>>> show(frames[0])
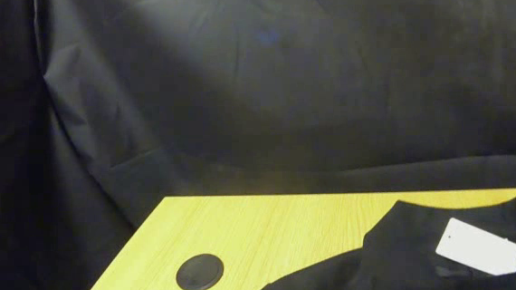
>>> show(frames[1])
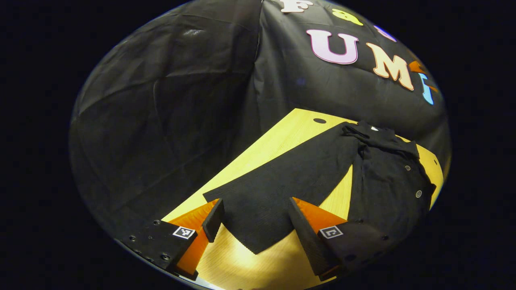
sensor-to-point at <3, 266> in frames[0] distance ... 37cm
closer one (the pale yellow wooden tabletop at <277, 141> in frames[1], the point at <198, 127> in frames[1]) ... the pale yellow wooden tabletop at <277, 141> in frames[1]
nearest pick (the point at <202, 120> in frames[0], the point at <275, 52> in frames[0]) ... the point at <275, 52> in frames[0]
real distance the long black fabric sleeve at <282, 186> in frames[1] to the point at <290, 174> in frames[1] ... 3cm
